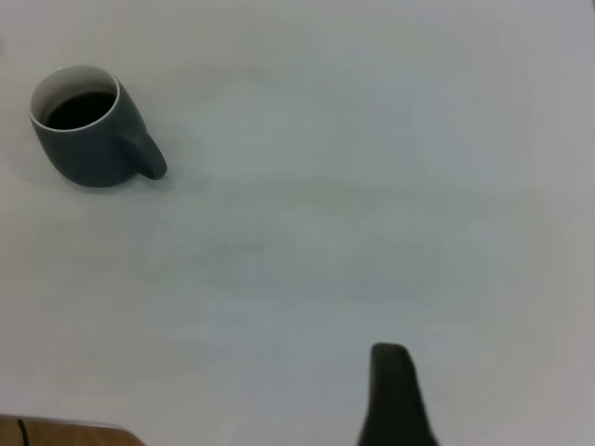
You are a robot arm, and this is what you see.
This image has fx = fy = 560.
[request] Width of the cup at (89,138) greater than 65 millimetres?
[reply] Yep.
